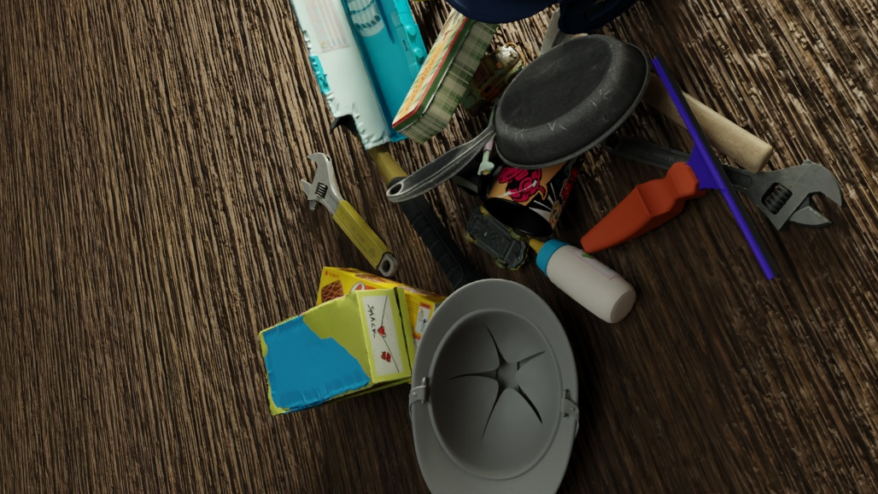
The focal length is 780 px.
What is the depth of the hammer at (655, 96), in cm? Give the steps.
Opposite edges: (546, 28), (765, 166)
True size across the view ≈ 28.2 cm
Apparent size = √((765 − 546)² + (166 − 28)²) = 259 px
Distance from the camera = focal length × true size / apparent size = 780 × 28.2 / 259 = 84.9 cm
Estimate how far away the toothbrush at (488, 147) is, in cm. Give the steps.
Opposite edges: (492, 118), (478, 175)
True size across the view ≈ 7.0 cm
Apparent size = √((492 − 478)² + (175 − 118)²) = 59 px
Distance from the camera = focal length × true size / apparent size = 780 × 7.0 / 59 = 92.5 cm
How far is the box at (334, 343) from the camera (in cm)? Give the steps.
Opposite edges: (264, 368), (409, 328)
True size across the view ≈ 19.3 cm
Apparent size = √((409 − 264)² + (368 − 328)²) = 150 px
Distance from the camera = focal length × true size / apparent size = 780 × 19.3 / 150 = 100.4 cm
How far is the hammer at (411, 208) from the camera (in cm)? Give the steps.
Opposite edges: (344, 117), (471, 282)
True size across the view ≈ 27.3 cm
Apparent size = √((471 − 344)² + (282 − 117)²) = 208 px
Distance from the camera = focal length × true size / apparent size = 780 × 27.3 / 208 = 102.4 cm
